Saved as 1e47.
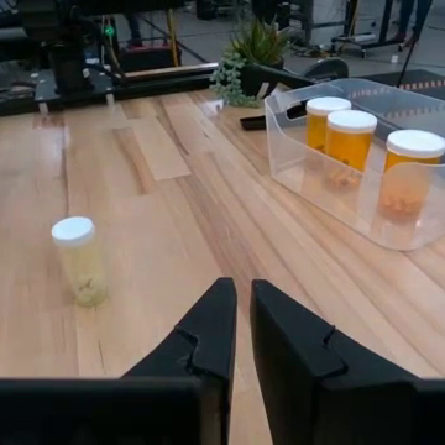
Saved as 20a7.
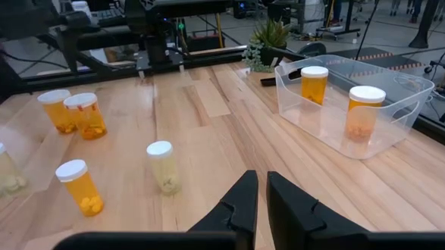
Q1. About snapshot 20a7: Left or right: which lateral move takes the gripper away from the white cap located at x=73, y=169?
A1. right

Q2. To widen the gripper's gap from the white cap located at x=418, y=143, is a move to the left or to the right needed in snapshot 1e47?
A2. left

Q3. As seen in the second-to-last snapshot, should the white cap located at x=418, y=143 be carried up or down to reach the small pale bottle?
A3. down

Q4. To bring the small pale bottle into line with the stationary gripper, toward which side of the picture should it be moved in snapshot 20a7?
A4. right

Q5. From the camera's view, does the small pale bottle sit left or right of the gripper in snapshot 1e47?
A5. left

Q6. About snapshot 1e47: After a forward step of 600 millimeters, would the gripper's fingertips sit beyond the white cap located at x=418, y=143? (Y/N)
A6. Y

